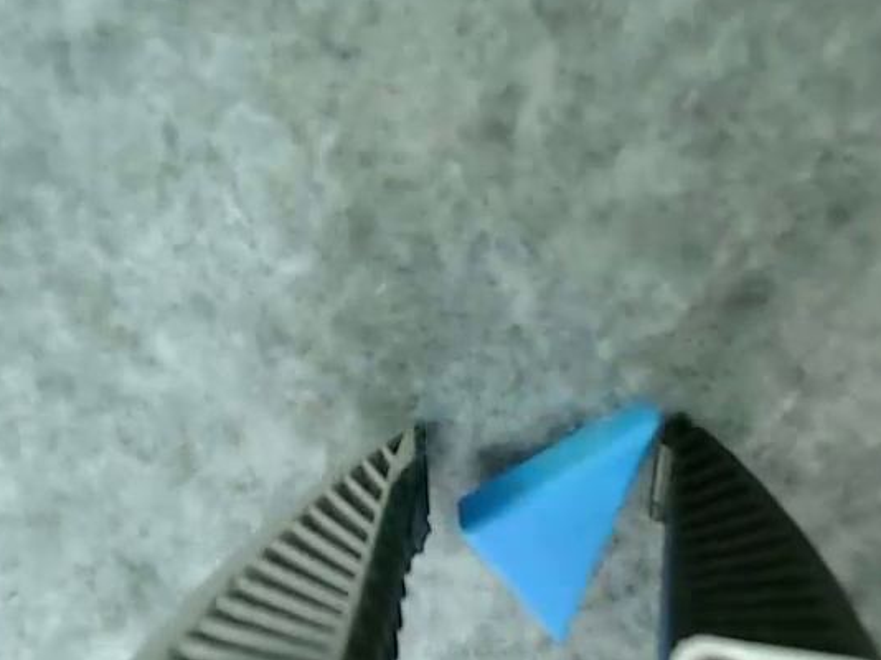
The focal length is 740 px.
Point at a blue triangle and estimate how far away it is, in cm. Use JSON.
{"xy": [556, 507], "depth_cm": 11.5}
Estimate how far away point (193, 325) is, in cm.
10.6
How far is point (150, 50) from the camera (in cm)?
9.0
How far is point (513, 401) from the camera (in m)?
0.115
